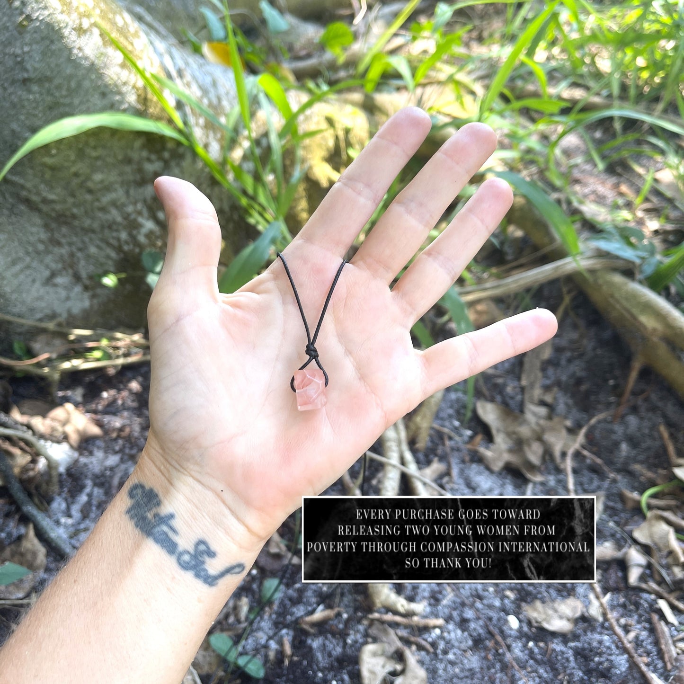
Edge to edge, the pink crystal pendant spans 1.4 centimetres.
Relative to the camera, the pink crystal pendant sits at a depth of 30.9 centimetres.
